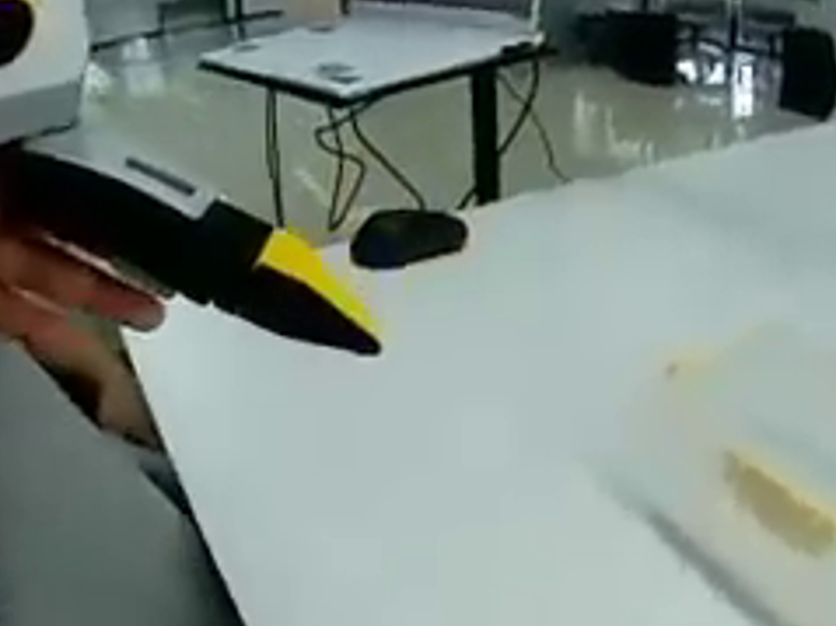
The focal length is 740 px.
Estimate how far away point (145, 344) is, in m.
0.528
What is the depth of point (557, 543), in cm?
32.3
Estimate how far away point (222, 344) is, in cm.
52.2
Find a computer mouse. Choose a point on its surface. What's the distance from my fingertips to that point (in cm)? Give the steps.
Where the fingertips would meet: at (413, 583), depth ≈ 12.8 cm
Computer mouse: at (393, 236), depth ≈ 61.1 cm
Ahead = object depth − fingertip depth = 61.1 − 12.8 = 48.3 cm
Right of the fingertips ≈ 2.3 cm
Down from the fingertips ≈ -9.5 cm
Distance = √(ahead² + right² + down²) = √(48.3² + 2.3² + (-9.5)²) = 49.3 cm
